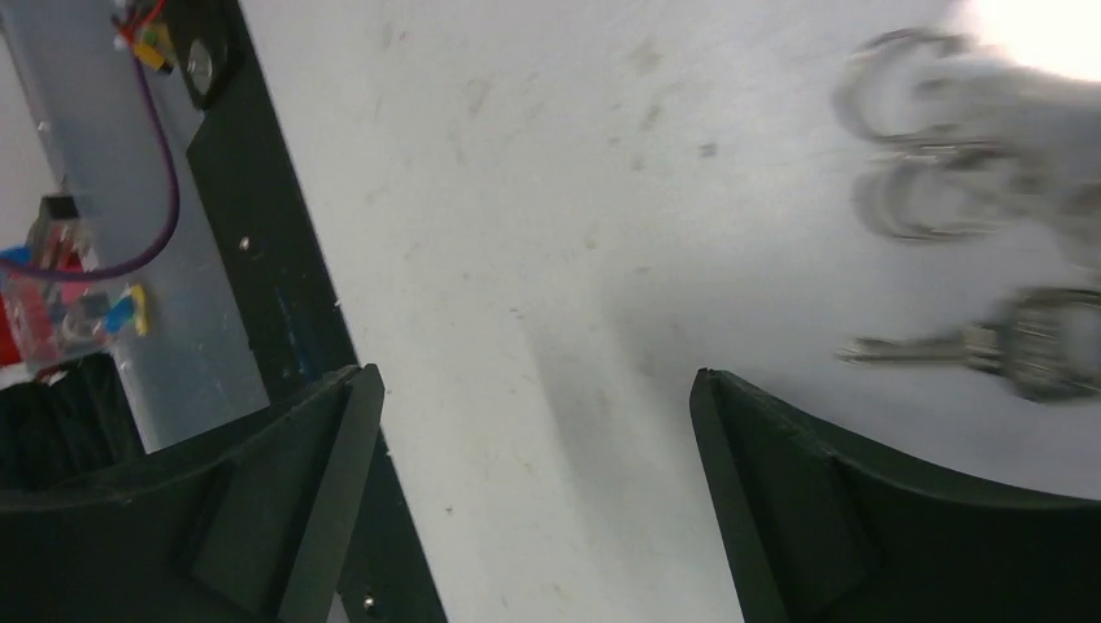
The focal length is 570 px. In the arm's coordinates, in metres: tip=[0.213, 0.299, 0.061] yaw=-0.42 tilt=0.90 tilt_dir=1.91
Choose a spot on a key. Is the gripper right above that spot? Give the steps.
Key: pixel (1014, 347)
Where the gripper would land: (638, 335)
Error right in the picture ≈ 0.095 m
Error up in the picture ≈ 0.017 m, ignoring height (the point only appears below the landing spot because of the viewpoint)
Picture right, in the arm's axes = (cos(yaw), sin(yaw)) = (cos(-0.42), sin(-0.42)) = (0.913, -0.408)
Picture up, in the arm's axes = (-sin(yaw), cos(yaw)) = (0.408, 0.913)
Move = error right * picture right + error up * picture up = 0.095 * (0.913, -0.408) + 0.017 * (0.408, 0.913) = (0.094, -0.023) m
Target = tip + move = (0.213, 0.299) + (0.094, -0.023) = (0.307, 0.276) m
Length of the move = sqrt(0.094^2 + (-0.023)^2) = 0.097 m
Lined up (within 0.02 m)? 0.097 >= 0.02, so no
